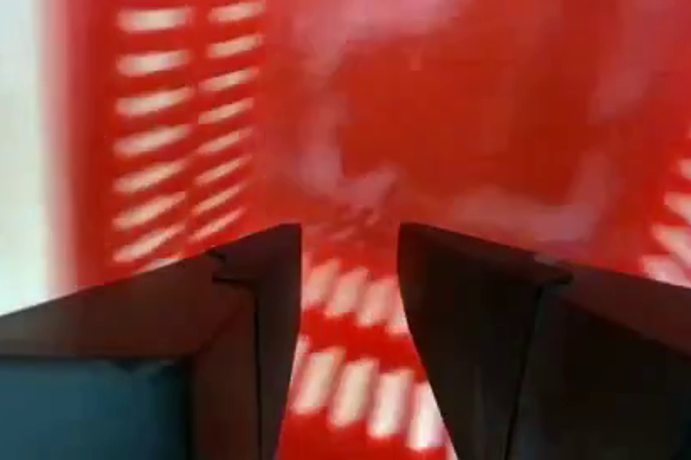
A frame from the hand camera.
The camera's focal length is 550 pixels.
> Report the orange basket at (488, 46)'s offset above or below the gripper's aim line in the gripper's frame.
The gripper should go 0.036 m up.
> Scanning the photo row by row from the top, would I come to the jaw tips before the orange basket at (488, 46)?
No.
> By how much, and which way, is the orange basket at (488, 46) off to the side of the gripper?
Close to 0.038 m to the right.
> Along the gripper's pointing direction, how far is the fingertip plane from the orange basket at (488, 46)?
The orange basket at (488, 46): 0.043 m.
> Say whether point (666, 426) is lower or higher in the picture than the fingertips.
Point (666, 426) is lower in the picture.
